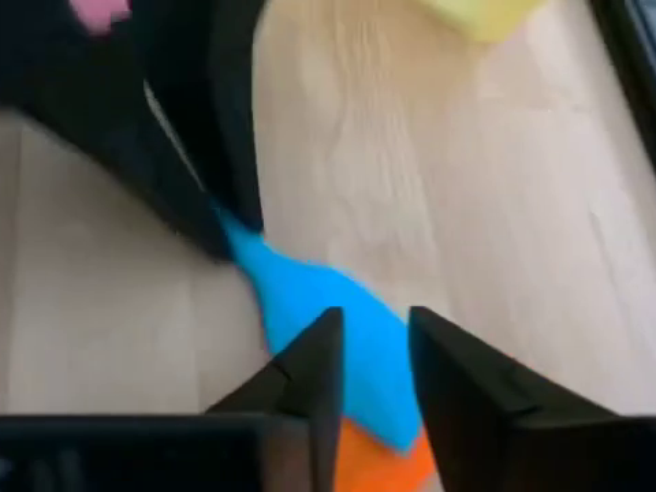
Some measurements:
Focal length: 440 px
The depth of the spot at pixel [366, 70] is 19.1 cm.
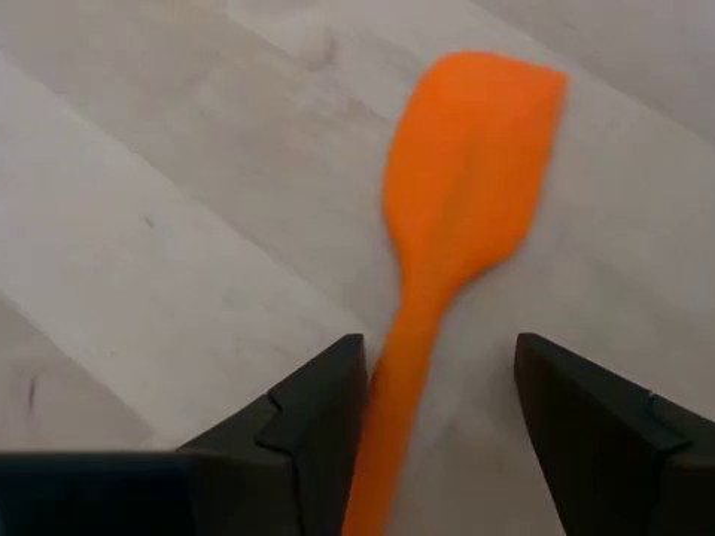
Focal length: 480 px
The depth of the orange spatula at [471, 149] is 11.8 cm.
